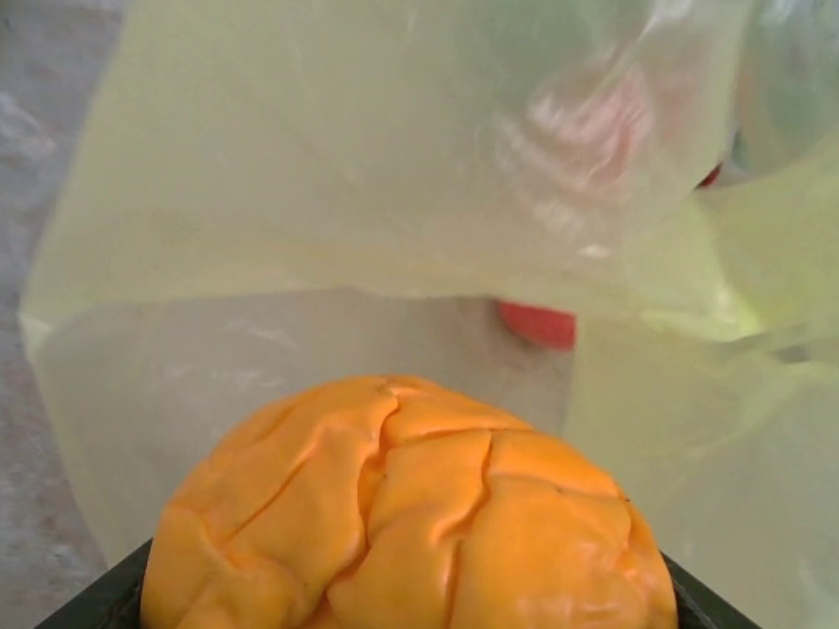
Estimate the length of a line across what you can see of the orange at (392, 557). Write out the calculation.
Physical size ≈ 6.0 cm
Edges: (149, 557), (661, 557)
Size in pixels = 661 - 149 = 512 px
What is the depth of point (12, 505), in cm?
15.9
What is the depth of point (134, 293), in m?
0.194
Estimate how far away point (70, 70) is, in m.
0.208
